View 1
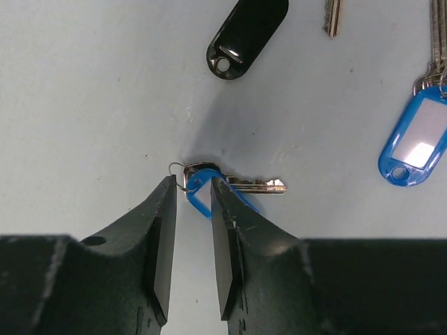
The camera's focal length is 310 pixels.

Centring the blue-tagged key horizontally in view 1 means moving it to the left.
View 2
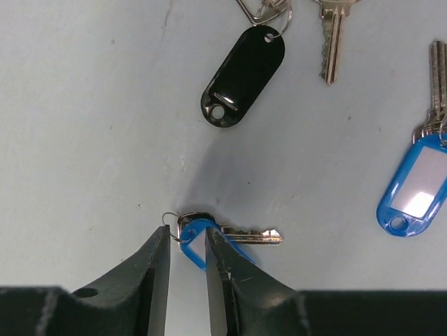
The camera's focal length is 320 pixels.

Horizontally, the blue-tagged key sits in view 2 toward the right.
